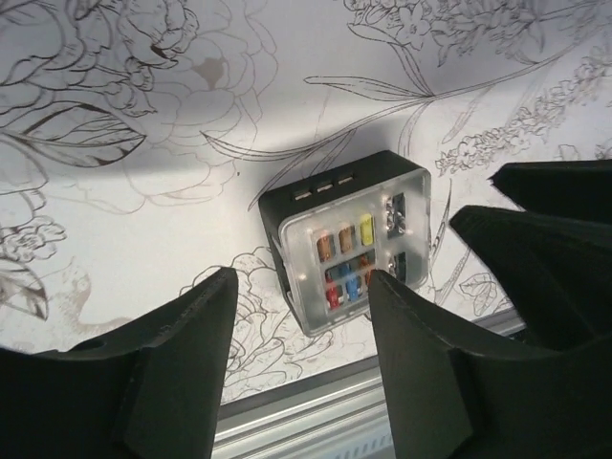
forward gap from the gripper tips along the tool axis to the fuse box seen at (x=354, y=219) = 4.5 centimeters
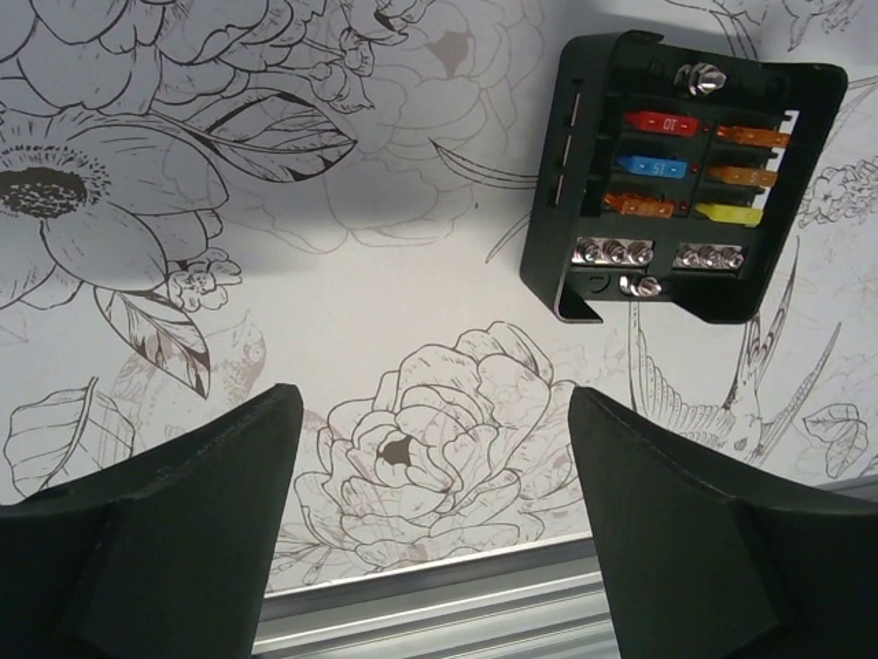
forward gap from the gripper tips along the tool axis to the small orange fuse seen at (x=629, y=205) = 5.7 centimeters
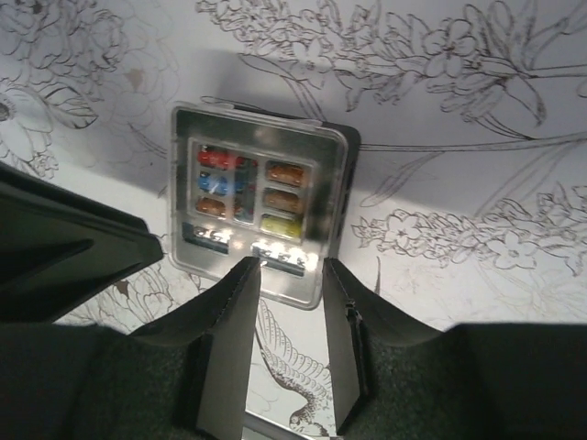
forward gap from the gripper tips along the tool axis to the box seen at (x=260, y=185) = 3.7 centimeters
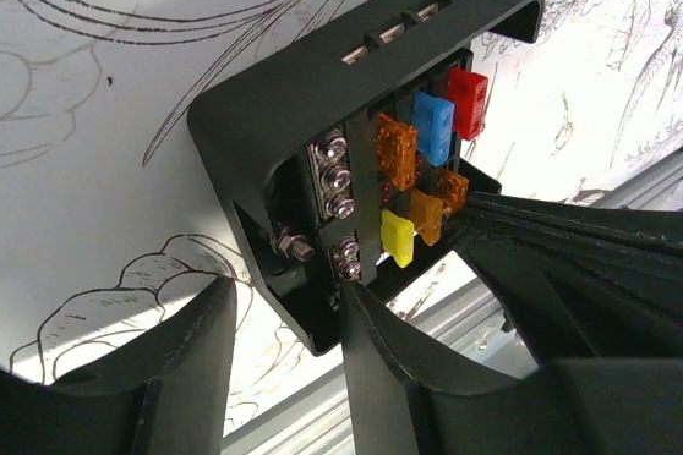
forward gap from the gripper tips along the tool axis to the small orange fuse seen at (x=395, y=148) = 1.1 centimeters
